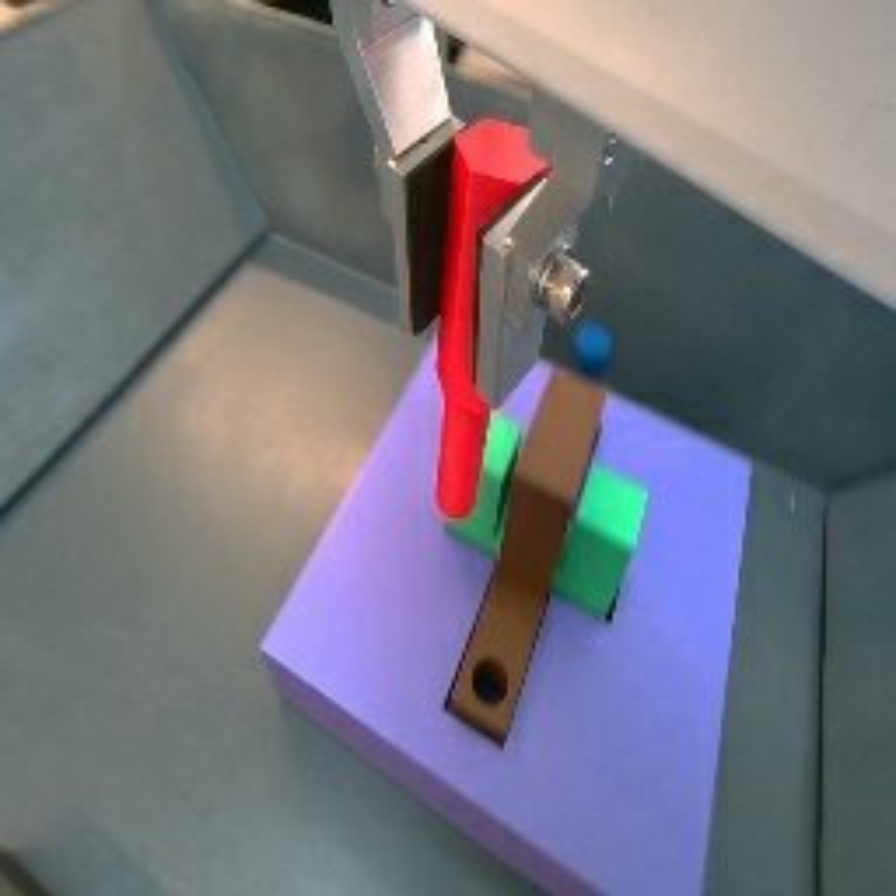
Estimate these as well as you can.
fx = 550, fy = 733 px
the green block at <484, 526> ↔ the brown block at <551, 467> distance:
2.7 inches
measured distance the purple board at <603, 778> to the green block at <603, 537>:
3.5 inches
